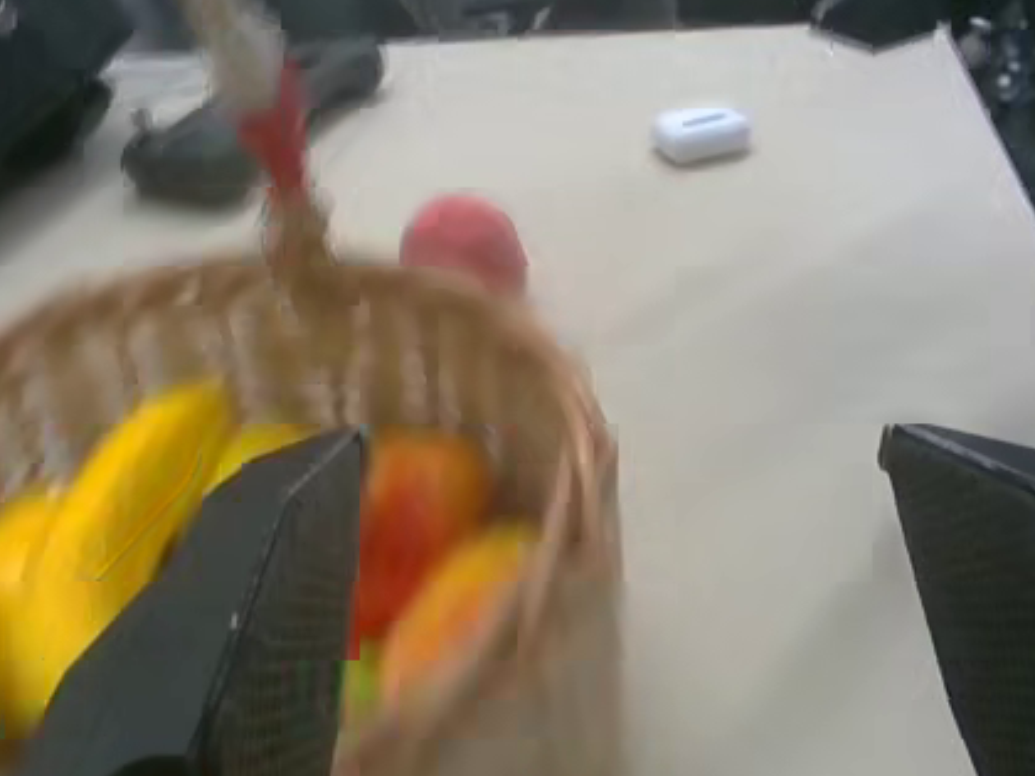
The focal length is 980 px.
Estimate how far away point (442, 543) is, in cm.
26.9
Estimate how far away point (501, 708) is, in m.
0.17
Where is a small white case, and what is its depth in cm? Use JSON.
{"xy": [691, 136], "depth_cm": 56.4}
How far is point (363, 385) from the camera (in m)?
0.31
